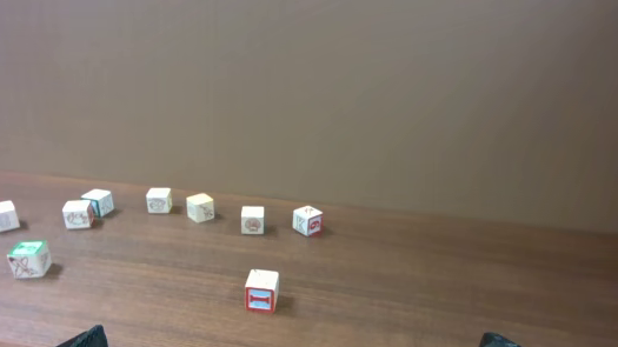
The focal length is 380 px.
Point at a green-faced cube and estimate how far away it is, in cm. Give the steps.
Pixel: (27, 259)
Edge pixels: (29, 241), (29, 278)
Apparent span = 278 - 241 = 37 px
True span ~ 4.0 cm
Depth = focal length * true span / apparent span = 380 * 4.0 / 37 = 41.1 cm
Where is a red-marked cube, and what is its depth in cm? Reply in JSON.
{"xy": [261, 292], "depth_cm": 37.6}
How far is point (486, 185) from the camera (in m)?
0.584
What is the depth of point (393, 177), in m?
0.600
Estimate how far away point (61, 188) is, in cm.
64.2
